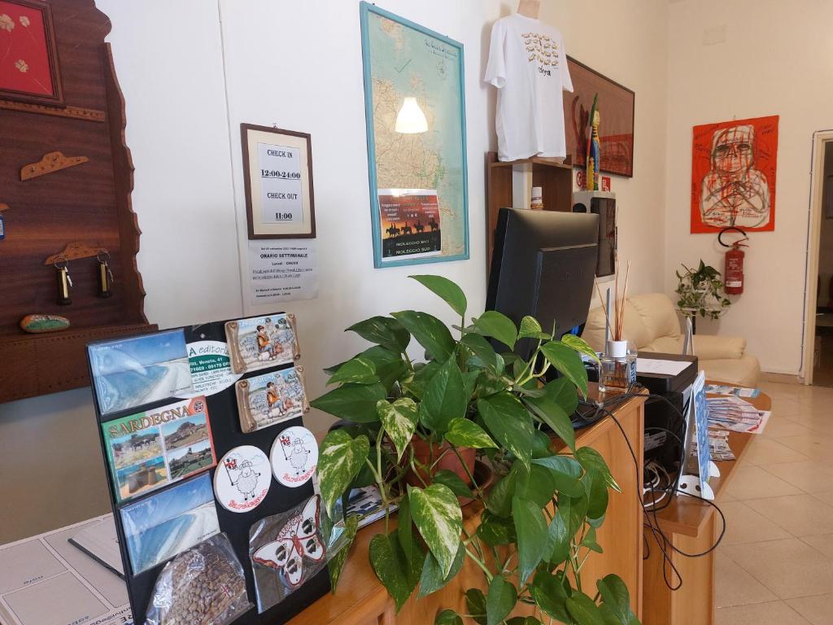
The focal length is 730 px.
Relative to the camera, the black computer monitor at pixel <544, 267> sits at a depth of 63 inches.
